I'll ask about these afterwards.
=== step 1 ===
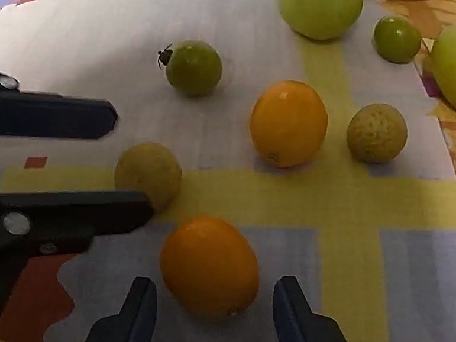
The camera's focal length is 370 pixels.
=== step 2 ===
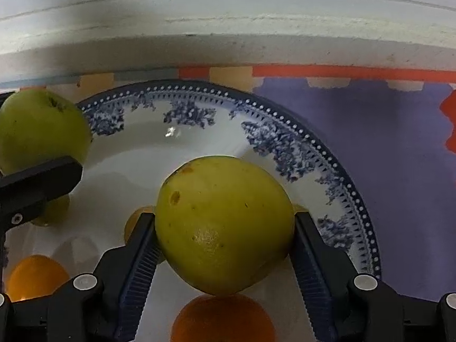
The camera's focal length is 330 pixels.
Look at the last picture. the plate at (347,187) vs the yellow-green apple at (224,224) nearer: yellow-green apple
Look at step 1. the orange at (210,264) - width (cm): 3.0
